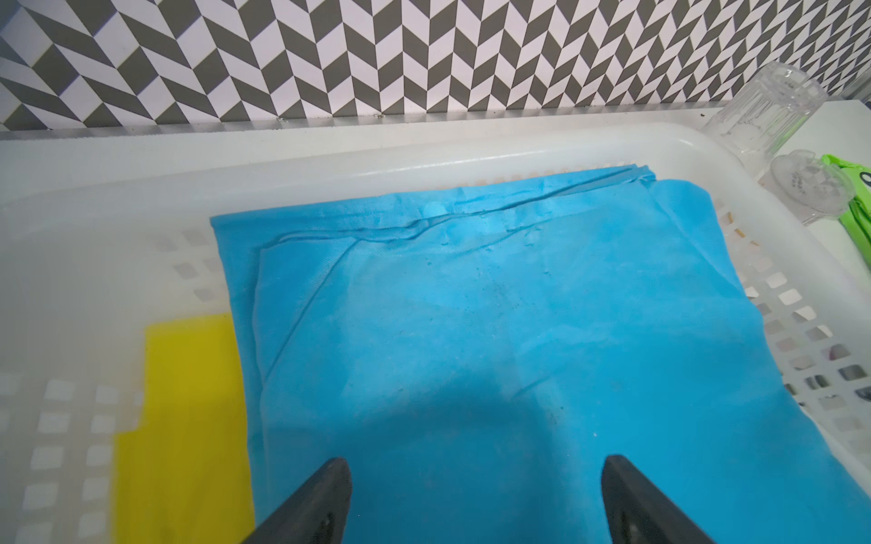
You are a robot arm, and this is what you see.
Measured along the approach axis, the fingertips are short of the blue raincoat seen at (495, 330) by 2.1 in.
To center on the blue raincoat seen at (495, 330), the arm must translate right.
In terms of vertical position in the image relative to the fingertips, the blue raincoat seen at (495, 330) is further up.
